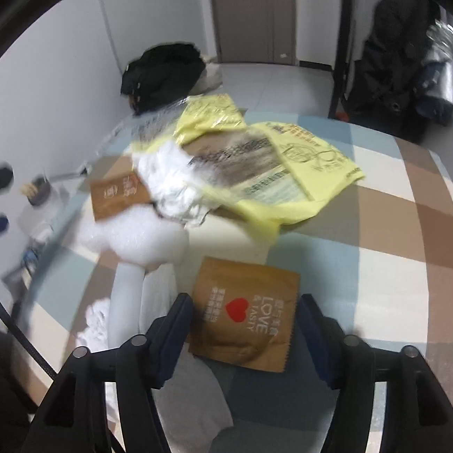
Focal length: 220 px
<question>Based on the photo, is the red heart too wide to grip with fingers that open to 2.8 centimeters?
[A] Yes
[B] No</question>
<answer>[B]</answer>
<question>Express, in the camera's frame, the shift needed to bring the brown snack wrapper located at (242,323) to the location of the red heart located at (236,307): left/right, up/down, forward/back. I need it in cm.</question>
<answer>Left: 0.3 centimeters, up: 0.8 centimeters, forward: 0.4 centimeters</answer>
